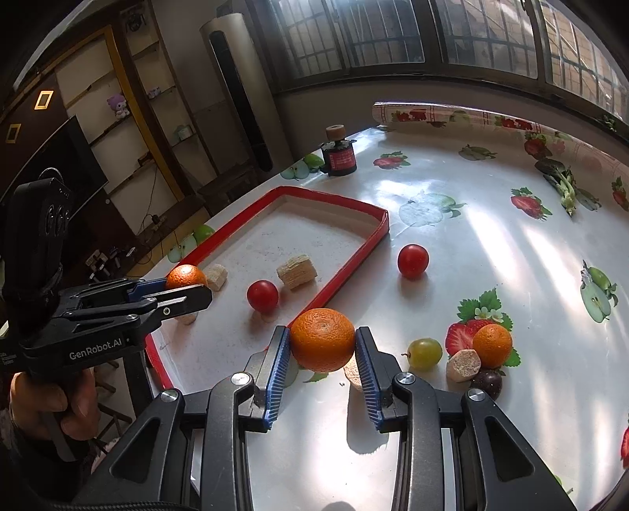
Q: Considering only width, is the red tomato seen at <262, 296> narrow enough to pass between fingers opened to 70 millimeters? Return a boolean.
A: True
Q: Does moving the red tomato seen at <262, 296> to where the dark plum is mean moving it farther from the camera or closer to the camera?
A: Closer.
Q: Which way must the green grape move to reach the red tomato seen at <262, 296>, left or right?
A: Left.
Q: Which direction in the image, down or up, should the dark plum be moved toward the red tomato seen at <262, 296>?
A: Up.
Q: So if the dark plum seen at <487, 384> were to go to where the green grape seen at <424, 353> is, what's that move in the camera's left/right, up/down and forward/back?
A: Left: 40 millimeters, up: 19 millimeters, forward: 34 millimeters.
